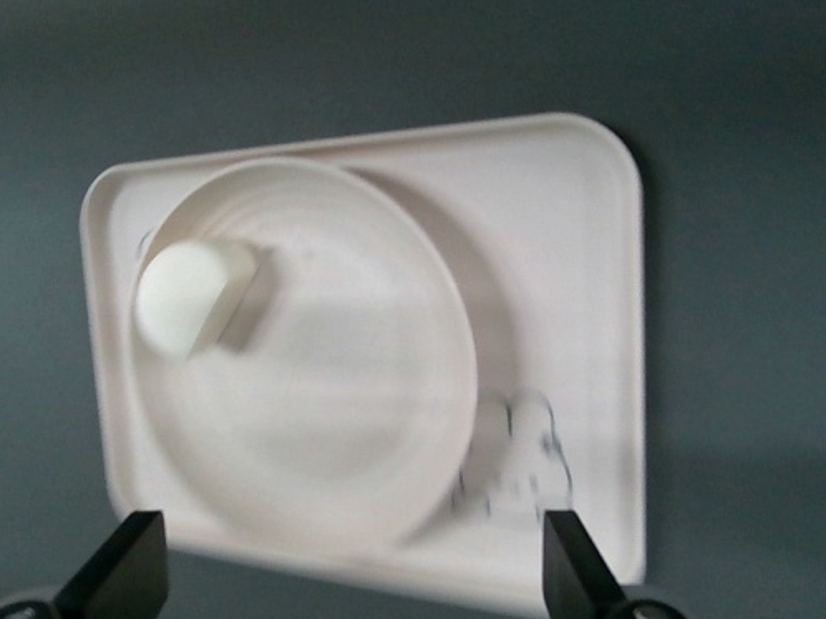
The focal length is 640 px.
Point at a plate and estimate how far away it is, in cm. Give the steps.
Location: (319, 427)
Opposite edges: (303, 160), (303, 551)
Apparent size = 551 - 160 = 391 px
Physical size ≈ 21.0 cm
Distance from the camera = focal length * physical size / apparent size = 640 * 21.0 / 391 = 34.4 cm
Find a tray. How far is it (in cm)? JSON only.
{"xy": [524, 203], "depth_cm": 28.1}
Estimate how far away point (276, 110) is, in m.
0.325
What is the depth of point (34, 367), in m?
0.416
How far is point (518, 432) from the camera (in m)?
0.296
